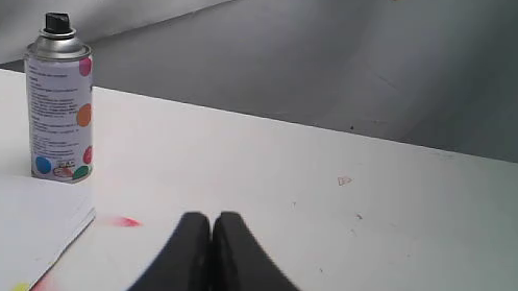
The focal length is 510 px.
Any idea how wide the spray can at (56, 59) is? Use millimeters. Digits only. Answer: 57
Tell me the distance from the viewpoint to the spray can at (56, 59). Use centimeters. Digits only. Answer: 45.7
